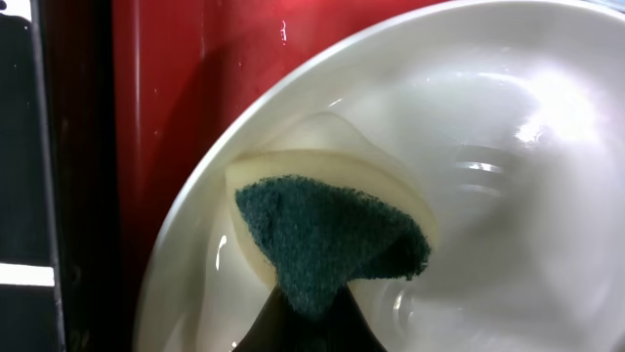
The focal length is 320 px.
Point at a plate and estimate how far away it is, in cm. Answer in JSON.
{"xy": [479, 106], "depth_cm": 10.4}
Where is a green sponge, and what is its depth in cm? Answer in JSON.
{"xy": [333, 236], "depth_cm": 9.2}
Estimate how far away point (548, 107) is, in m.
0.105
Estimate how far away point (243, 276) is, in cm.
10.1
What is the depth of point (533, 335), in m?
0.129
